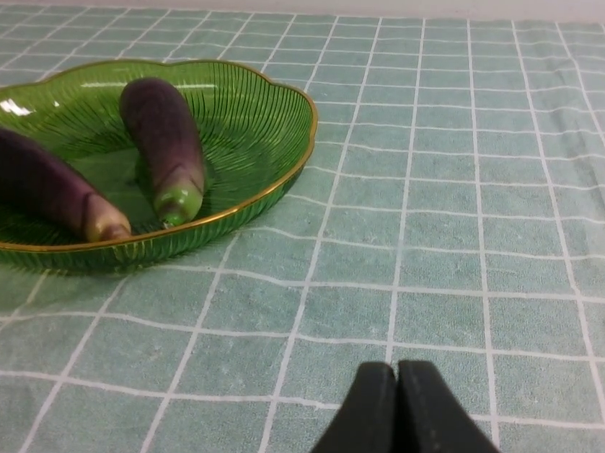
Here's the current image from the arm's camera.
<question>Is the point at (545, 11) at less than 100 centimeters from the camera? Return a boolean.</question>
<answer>true</answer>
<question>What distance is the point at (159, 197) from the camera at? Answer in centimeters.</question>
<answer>Close to 39.4 centimeters.</answer>
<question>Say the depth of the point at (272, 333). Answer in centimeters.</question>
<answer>About 33.3 centimeters.</answer>
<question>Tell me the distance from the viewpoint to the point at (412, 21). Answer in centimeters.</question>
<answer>It's about 74.2 centimeters away.</answer>
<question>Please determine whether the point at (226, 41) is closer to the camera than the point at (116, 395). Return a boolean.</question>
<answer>false</answer>
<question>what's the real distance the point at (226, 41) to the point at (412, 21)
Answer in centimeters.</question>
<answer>My estimate is 21.0 centimeters.</answer>
